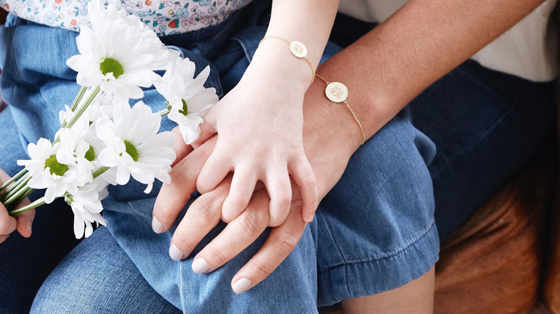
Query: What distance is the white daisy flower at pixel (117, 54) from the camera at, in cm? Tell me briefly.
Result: Estimated at 57.5 centimeters.
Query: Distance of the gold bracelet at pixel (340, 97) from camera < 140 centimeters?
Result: yes
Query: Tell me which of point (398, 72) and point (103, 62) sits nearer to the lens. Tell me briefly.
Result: Point (103, 62), it seems.
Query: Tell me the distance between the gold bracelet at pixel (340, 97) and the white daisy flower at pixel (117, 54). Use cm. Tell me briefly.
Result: Roughly 24.7 centimeters in a straight line.
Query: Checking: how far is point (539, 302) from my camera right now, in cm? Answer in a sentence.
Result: The depth is 88.3 centimeters.
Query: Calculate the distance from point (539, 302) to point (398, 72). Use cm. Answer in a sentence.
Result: I get 28.0 centimeters.
